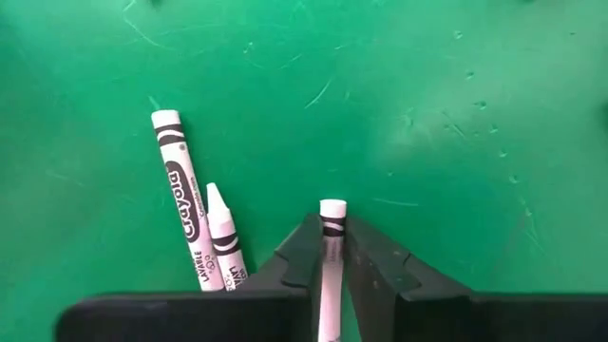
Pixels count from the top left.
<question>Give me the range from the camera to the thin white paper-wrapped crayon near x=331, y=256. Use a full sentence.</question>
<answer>The distance between the lens and the thin white paper-wrapped crayon near x=331, y=256 is 10 centimetres.</answer>
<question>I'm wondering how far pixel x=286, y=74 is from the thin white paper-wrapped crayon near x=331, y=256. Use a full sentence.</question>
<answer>A string stretched from the thin white paper-wrapped crayon near x=331, y=256 to pixel x=286, y=74 would measure 6 centimetres.</answer>
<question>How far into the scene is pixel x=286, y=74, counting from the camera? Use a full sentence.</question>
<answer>Looking through the camera, pixel x=286, y=74 is about 10 centimetres away.</answer>
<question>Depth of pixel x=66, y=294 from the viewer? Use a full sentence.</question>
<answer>Pixel x=66, y=294 is at a depth of 12 centimetres.</answer>
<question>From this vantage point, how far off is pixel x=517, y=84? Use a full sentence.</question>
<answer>The distance from the camera to pixel x=517, y=84 comes out to 10 centimetres.</answer>
